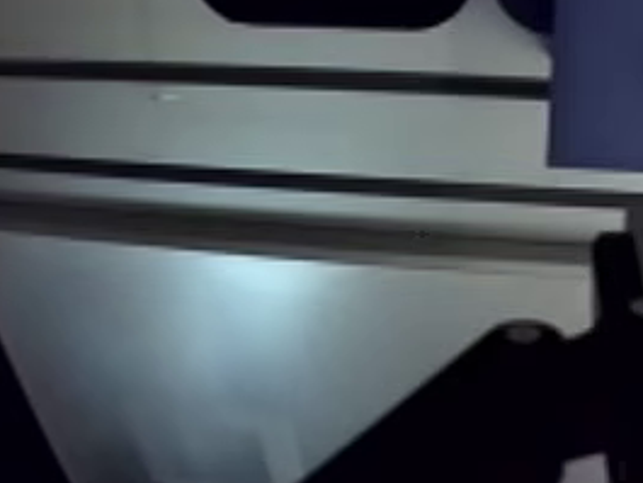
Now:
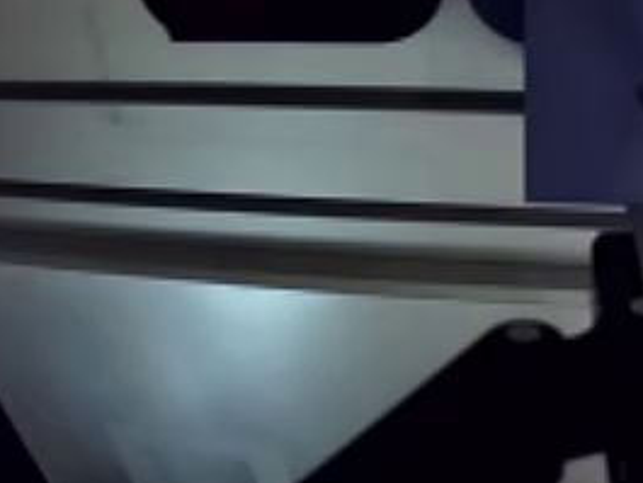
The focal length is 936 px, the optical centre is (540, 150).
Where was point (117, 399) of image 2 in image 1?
[135, 372]
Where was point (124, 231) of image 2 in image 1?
[155, 207]
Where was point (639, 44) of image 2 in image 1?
out of view
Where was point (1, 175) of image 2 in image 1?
[38, 152]
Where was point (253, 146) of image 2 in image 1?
[286, 126]
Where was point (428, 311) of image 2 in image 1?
[441, 284]
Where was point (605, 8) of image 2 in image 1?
out of view
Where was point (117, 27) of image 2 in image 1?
[165, 12]
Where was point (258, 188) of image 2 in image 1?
[288, 165]
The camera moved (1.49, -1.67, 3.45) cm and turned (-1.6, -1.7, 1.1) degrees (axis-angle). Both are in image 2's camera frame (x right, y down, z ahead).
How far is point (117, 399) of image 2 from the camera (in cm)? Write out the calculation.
Match in image 1: (135, 372)
Lens distortion: too large to triangulate
Depth ≈ 41.2 cm
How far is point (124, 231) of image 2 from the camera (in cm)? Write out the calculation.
Match in image 1: (155, 207)
Lens distortion: too large to triangulate
Depth ≈ 36.4 cm
